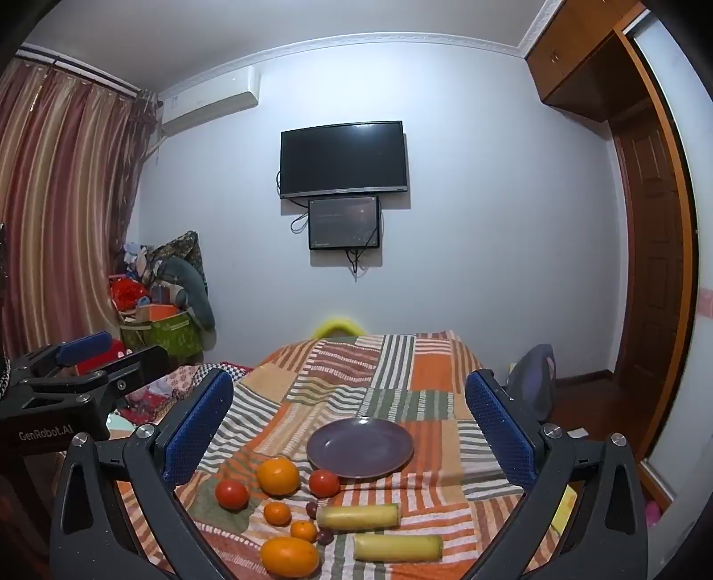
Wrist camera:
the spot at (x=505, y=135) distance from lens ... 1.323m
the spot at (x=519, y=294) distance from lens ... 1.461m
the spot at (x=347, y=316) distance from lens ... 1.623m
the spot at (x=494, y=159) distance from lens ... 1.364m
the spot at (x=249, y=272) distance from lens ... 1.667m
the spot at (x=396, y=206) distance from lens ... 1.495m
